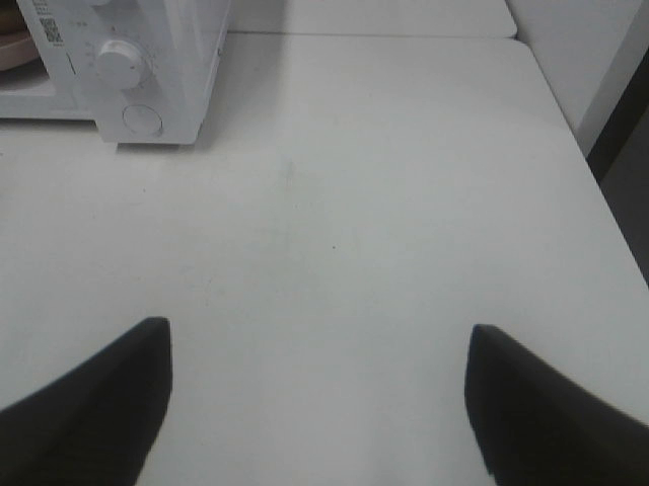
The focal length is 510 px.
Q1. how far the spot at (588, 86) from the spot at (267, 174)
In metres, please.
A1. 0.341 m

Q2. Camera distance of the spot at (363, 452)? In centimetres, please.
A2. 32.8 cm

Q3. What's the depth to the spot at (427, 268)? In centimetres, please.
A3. 42.5 cm

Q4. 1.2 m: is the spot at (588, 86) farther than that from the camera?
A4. No

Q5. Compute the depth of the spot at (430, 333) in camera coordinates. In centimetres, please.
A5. 38.5 cm

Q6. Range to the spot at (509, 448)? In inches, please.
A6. 4.0 in

